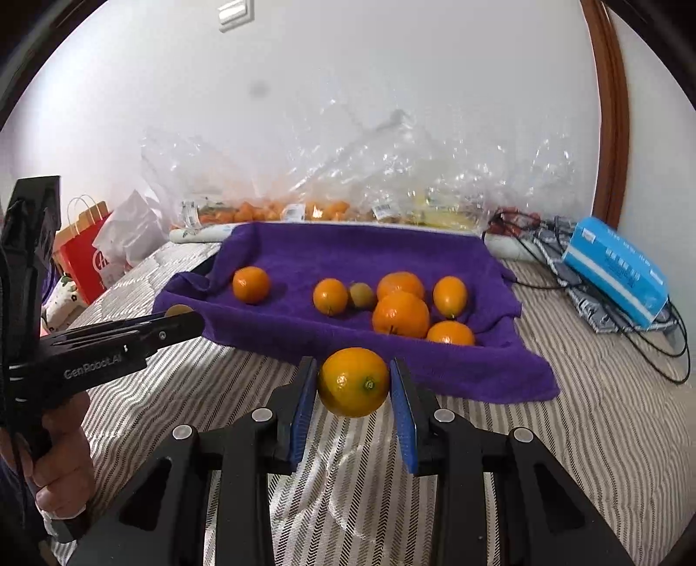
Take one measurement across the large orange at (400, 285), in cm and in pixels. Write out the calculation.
True size ≈ 4.0 cm
Opposite edges: (377, 286), (422, 285)
Apparent size = √((422 - 377)² + (286 - 285)²) = 45 px
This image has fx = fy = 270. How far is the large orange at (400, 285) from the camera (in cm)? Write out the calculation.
Distance = focal length · true size / apparent size = 270 · 4.0 / 45 = 24.0 cm
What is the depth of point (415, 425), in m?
0.074
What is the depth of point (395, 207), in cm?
37.7
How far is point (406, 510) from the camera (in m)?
0.108
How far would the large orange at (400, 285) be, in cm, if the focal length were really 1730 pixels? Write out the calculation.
Distance = focal length · true size / apparent size = 1730 · 4.0 / 45 = 153.8 cm
